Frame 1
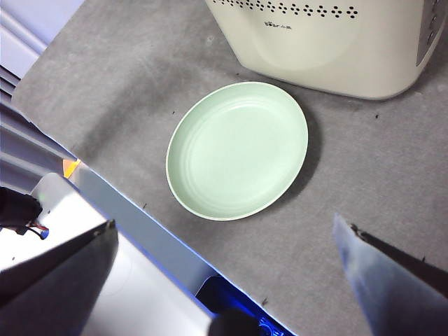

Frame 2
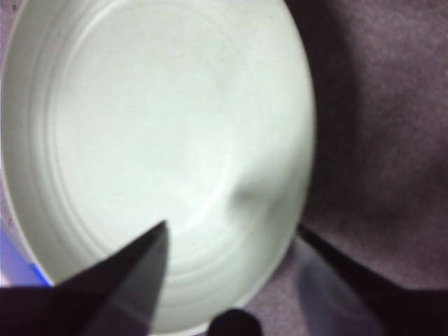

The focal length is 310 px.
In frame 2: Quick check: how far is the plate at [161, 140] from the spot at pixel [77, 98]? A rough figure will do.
70 millimeters
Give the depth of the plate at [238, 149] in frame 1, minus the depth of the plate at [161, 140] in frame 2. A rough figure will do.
260 millimeters
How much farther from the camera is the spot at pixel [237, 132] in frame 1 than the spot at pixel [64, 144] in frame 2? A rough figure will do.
237 millimeters
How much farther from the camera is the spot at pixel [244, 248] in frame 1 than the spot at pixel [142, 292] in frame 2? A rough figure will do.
277 millimeters
